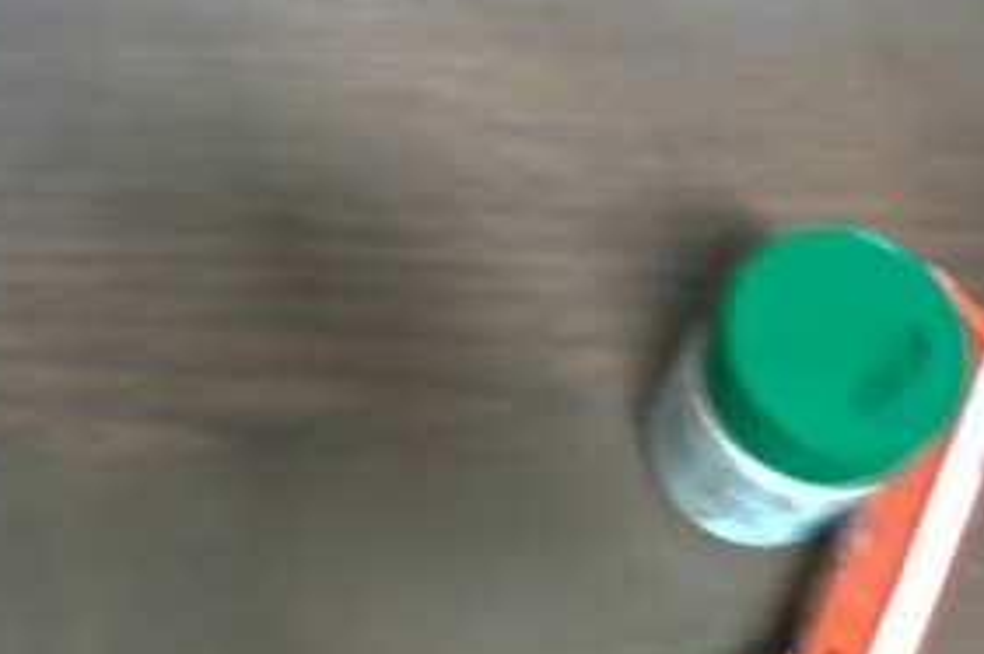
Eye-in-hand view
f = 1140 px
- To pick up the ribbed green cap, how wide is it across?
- ~64 millimetres.
